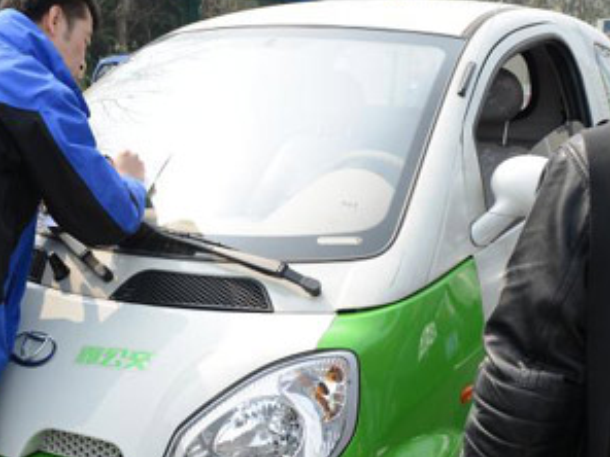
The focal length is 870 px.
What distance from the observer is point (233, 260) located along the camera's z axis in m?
2.16

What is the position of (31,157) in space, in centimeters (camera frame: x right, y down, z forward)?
(-63, -16, 196)

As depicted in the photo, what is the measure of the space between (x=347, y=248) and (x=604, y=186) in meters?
0.95

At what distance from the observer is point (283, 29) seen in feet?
9.71

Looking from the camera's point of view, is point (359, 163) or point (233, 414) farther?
point (359, 163)

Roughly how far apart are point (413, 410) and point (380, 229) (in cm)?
46

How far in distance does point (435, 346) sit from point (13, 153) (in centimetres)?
112

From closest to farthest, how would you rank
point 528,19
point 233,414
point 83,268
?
point 233,414, point 83,268, point 528,19

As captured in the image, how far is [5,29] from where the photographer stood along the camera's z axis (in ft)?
6.98

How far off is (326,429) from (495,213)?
2.18 feet

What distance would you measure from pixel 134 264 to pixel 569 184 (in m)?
1.25

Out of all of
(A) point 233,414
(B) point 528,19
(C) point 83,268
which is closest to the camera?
(A) point 233,414

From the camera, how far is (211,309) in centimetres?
211

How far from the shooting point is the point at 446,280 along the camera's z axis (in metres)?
2.25

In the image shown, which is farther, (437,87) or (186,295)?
(437,87)

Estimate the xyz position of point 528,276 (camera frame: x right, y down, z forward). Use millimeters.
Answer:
(358, 77, 1406)

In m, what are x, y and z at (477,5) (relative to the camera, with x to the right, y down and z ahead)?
(0.61, -0.80, 3.07)

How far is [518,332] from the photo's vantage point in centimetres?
142

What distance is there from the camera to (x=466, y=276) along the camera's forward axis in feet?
7.68

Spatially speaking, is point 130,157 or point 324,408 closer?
point 324,408

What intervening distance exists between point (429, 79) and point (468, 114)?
178mm

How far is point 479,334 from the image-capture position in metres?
2.38

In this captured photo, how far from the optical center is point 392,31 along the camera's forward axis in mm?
2808
